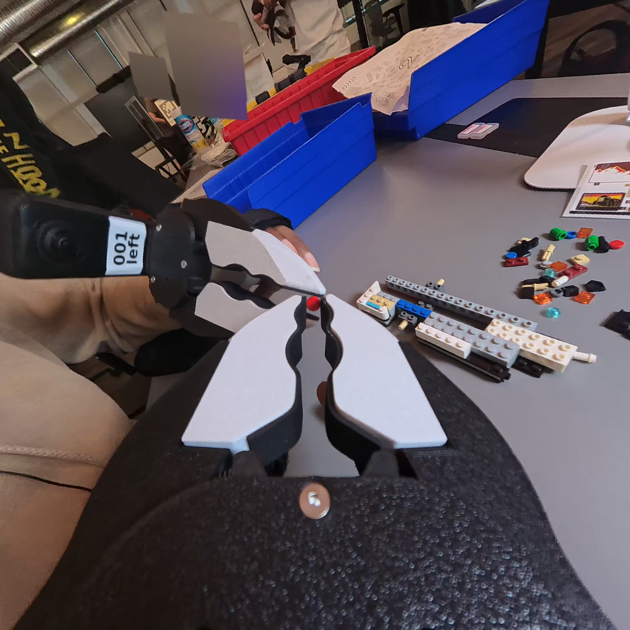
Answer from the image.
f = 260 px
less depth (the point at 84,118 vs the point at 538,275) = the point at 538,275
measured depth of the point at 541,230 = 0.250 meters
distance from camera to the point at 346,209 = 0.431 meters
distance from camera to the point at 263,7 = 1.148 meters
